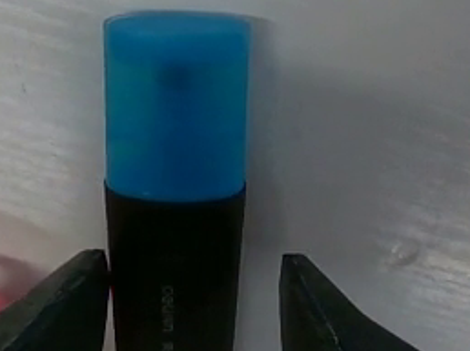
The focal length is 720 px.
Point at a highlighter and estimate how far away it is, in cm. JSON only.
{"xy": [175, 64], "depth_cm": 12.5}
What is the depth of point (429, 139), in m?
0.144
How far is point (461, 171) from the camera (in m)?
0.147
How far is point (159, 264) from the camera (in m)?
0.141
